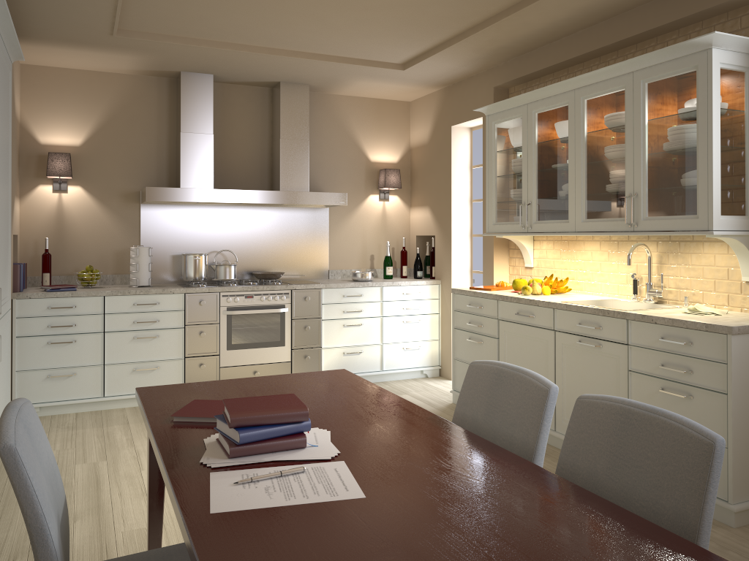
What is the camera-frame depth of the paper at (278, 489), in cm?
130.8
